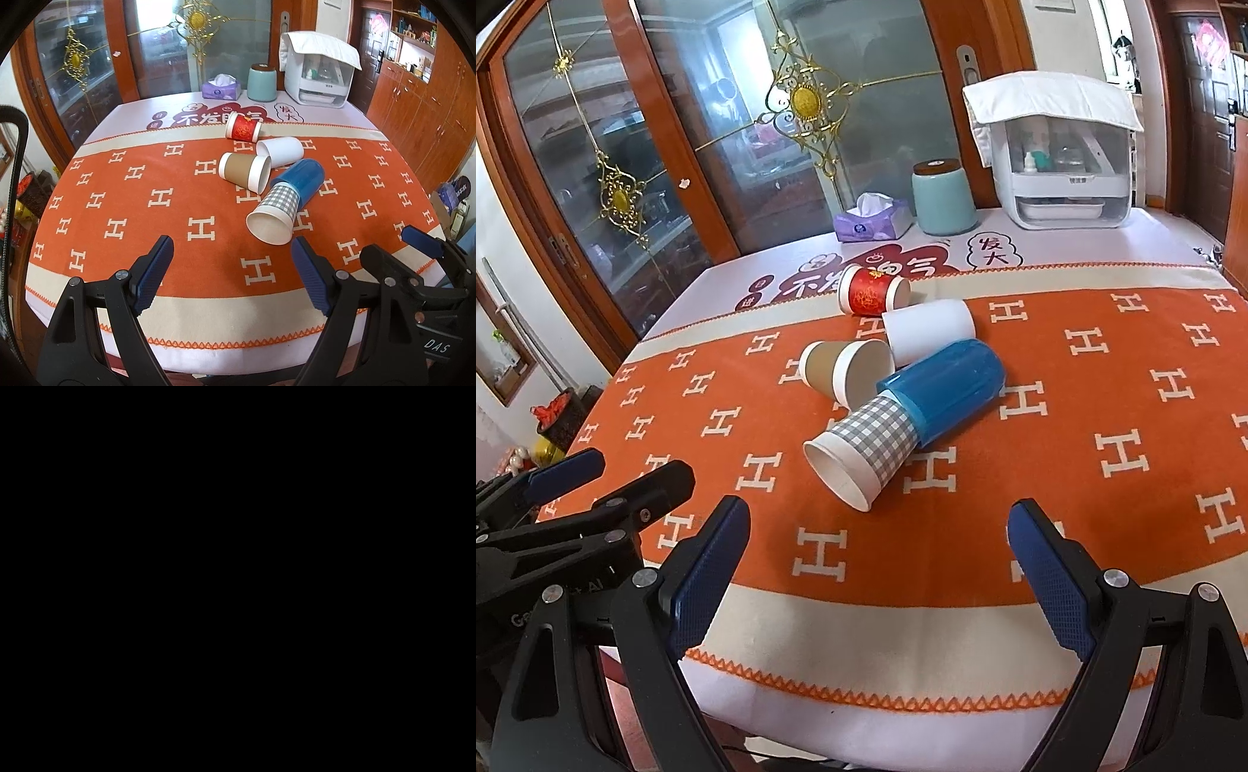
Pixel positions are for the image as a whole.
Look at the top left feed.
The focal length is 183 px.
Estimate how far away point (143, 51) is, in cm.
55.6
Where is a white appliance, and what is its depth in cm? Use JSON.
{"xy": [319, 78], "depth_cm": 54.0}
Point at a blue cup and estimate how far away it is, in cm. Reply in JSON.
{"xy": [300, 179], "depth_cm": 29.9}
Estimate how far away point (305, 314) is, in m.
0.208
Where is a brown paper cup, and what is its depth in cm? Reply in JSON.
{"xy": [245, 174], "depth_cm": 32.0}
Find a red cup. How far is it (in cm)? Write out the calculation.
Location: (242, 127)
Endpoints: (225, 124), (259, 131)
Span in pixels = √((259 − 225)² + (131 − 124)²) = 35 px
Actual span ≈ 8.2 cm
Distance from the camera = focal length × actual span ÷ span in pixels = 183 × 8.2 ÷ 35 = 42.9 cm
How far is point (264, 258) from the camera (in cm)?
27.2
